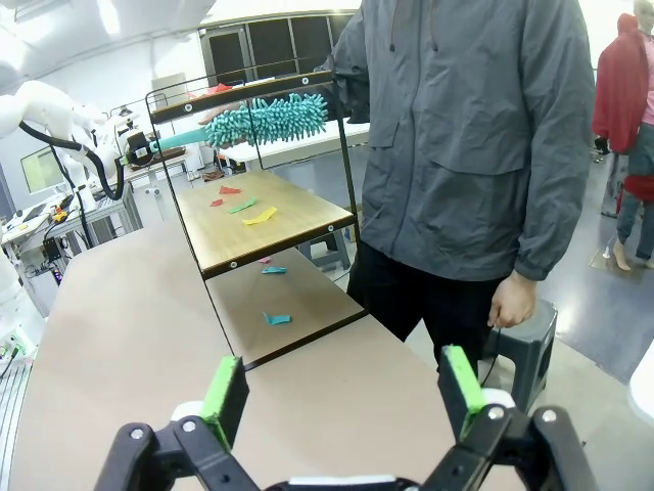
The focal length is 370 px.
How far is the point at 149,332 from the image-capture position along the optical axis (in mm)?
578

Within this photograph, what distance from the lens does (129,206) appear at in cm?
228.0

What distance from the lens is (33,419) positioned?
1.314 ft

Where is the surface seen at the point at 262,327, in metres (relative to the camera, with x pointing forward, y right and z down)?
(0.553, -0.100, 0.112)

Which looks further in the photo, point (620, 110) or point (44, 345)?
point (620, 110)

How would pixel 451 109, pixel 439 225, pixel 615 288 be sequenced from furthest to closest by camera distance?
pixel 615 288
pixel 439 225
pixel 451 109

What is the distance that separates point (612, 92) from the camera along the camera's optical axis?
1.287 metres

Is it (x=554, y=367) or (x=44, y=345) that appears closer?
(x=44, y=345)

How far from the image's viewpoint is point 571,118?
36.8 centimetres

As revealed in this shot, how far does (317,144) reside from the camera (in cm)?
192.8

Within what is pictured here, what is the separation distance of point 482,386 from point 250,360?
106.1cm

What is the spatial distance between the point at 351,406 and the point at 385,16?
0.577m

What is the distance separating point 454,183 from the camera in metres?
0.516

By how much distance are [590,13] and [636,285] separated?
12.048 feet

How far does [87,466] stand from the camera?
1.101ft

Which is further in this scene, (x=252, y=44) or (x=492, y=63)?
(x=252, y=44)

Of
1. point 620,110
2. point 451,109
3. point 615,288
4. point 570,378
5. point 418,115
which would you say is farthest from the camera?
point 615,288

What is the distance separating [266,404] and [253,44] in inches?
262.18

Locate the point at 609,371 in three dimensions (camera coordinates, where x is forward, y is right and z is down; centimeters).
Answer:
(107.2, 109.4, 45.3)

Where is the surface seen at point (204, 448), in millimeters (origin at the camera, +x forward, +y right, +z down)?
(86, -33, 52)

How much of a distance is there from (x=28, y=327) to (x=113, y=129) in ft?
1.975

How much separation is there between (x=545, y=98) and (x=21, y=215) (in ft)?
11.041

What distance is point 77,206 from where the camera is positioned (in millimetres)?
2024
